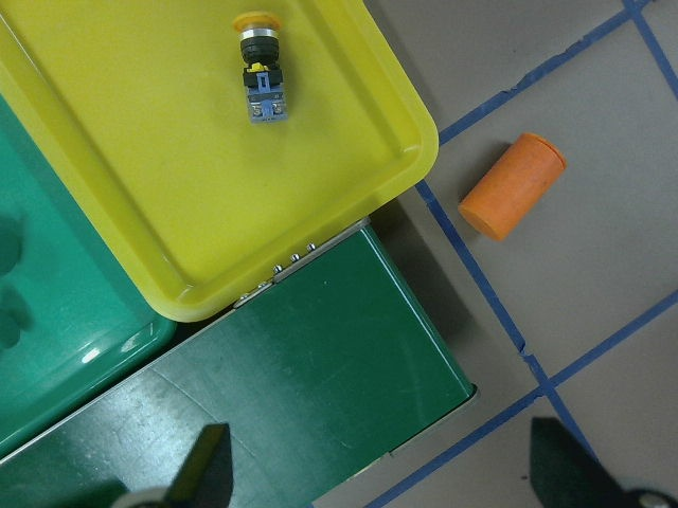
Prompt: Looking through the gripper camera, what's the vertical distance between the gripper's aim line and the orange cylinder?
Response: Should be 9.9 cm up.

Prompt: Robot self-check: advance 60 cm in gripper direction; still short of the orange cylinder?
Response: No

Prompt: left or right of the jaws: the orange cylinder
Response: Looks like right.

